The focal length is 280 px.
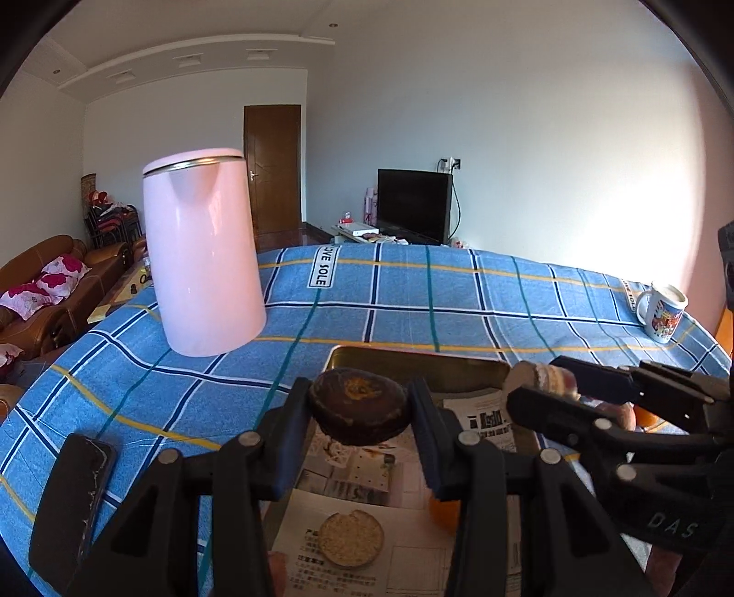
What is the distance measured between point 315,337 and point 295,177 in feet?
14.237

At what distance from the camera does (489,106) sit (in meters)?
1.155

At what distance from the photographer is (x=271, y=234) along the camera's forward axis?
406.1 cm

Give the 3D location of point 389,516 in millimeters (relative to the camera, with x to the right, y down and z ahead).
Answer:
(19, 125, 139)

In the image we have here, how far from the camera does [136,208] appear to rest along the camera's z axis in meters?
2.801

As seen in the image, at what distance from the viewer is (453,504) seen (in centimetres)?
11.8

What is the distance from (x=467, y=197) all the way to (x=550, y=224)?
22.96 inches

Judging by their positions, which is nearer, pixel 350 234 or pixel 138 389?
pixel 138 389

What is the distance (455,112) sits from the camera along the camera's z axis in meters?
1.383

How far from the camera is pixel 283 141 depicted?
11.775 ft

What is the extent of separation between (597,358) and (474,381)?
0.226 m

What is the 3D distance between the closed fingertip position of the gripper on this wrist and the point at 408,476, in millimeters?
91

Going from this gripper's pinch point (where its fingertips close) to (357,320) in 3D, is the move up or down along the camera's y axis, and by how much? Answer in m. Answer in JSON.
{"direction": "up", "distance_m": 0.027}

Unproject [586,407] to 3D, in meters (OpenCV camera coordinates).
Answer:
(0.088, 0.036, 0.077)

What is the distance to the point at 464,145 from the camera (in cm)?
142.9

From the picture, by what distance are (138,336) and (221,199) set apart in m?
0.201

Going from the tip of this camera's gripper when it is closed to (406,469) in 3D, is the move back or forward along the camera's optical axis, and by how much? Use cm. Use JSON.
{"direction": "forward", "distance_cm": 4.1}

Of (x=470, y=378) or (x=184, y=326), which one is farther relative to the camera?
(x=184, y=326)

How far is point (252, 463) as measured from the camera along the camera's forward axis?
6.8 cm

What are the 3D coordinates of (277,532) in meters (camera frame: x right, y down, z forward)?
(-0.048, 0.129, 0.124)

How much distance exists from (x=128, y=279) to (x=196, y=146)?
2.698 metres

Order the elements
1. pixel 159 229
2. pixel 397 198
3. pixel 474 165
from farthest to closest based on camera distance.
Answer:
pixel 397 198
pixel 474 165
pixel 159 229

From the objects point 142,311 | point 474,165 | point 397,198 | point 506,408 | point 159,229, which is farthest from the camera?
point 397,198

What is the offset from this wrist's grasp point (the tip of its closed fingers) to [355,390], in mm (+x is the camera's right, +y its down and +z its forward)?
(-1, -6, -25)

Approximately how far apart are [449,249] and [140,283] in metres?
1.706

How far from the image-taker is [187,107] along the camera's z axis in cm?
255.8
